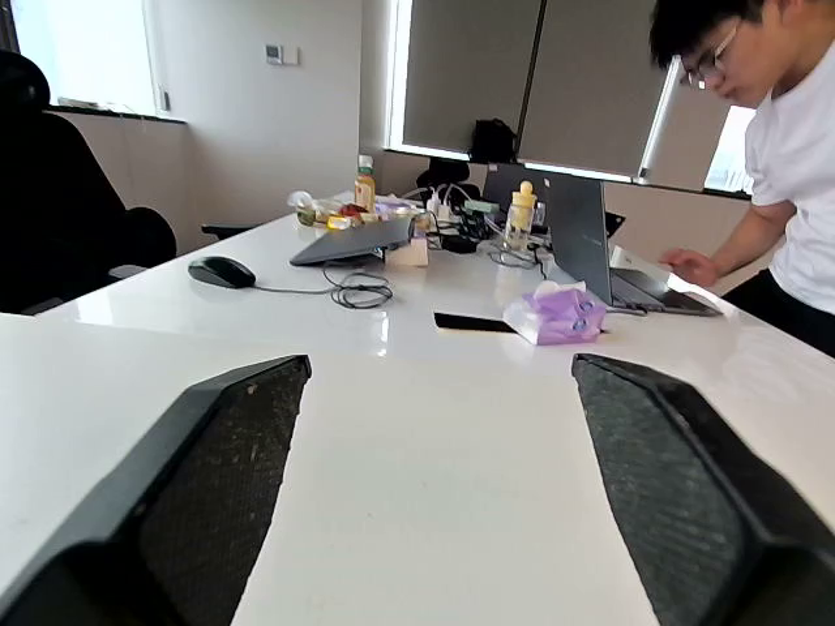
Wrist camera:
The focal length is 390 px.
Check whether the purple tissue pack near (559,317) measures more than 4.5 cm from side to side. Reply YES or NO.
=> YES
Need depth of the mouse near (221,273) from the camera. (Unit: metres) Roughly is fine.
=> Approximately 0.63 m
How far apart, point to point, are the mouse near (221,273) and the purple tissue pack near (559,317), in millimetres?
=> Approximately 526 mm
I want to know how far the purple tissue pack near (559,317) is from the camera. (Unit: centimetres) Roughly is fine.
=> Approximately 57 cm
